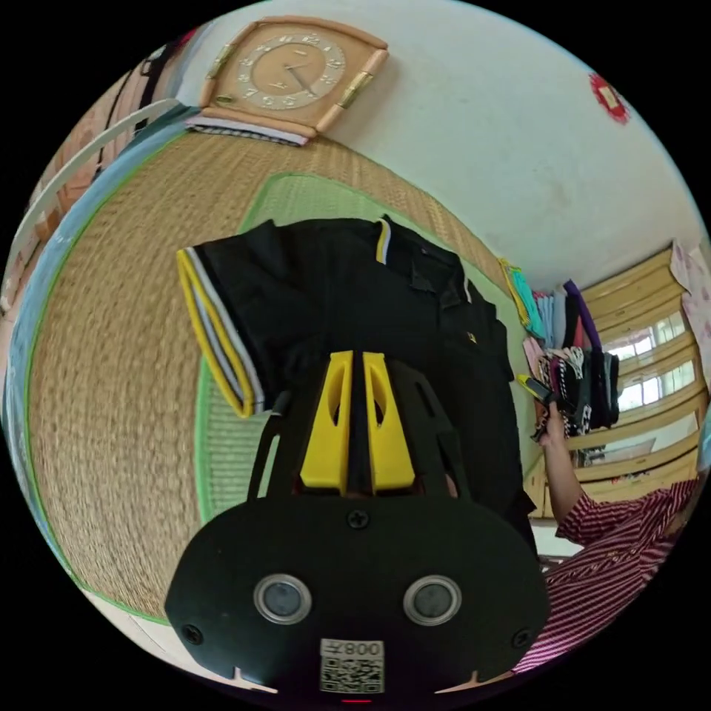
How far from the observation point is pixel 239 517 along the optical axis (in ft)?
0.146

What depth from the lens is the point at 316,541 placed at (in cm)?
4.2

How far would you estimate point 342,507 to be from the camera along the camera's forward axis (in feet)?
0.164

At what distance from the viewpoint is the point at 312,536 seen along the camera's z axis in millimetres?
43

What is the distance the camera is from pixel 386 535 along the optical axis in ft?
0.142
